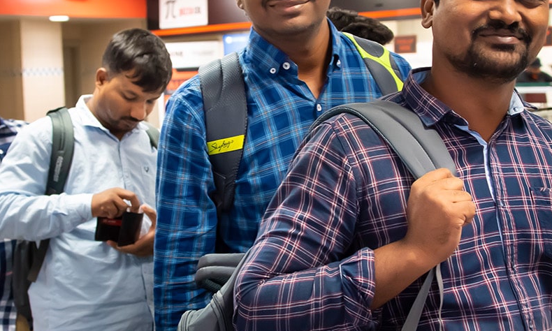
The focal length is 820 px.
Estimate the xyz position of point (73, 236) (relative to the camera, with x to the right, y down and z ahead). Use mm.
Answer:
(-591, 207, 2355)

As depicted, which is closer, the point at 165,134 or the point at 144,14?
the point at 165,134

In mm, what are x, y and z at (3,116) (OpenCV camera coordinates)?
(-5090, -922, 14984)

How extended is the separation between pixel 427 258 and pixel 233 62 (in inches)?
26.1

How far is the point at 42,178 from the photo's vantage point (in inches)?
92.7

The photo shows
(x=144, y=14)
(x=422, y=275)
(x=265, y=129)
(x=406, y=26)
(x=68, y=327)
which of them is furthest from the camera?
(x=144, y=14)

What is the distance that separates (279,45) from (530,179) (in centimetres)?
54

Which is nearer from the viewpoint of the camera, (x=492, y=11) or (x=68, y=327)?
(x=492, y=11)

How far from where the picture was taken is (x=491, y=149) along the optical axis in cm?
129

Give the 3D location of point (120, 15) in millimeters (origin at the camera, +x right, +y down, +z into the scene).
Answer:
(-2708, -2624, 14076)

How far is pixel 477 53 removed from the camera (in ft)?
4.04

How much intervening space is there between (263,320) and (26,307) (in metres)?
1.58

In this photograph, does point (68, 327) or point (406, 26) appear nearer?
point (68, 327)

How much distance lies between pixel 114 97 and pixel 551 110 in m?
2.26

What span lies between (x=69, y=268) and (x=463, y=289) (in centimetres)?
145

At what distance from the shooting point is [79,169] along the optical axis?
7.86 ft

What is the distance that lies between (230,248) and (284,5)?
47 centimetres

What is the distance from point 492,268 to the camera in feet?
3.94

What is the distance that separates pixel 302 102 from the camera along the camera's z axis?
156cm

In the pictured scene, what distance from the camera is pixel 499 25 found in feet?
4.03

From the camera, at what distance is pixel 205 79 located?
156 centimetres

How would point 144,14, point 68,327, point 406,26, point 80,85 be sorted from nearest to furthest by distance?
1. point 68,327
2. point 406,26
3. point 144,14
4. point 80,85

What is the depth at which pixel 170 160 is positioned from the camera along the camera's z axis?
153 cm
